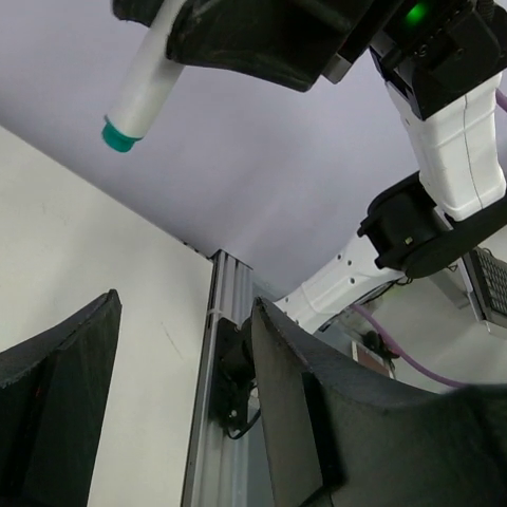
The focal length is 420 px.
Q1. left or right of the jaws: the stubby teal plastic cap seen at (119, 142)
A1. left

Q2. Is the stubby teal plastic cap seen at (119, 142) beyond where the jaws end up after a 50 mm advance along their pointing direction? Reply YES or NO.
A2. NO

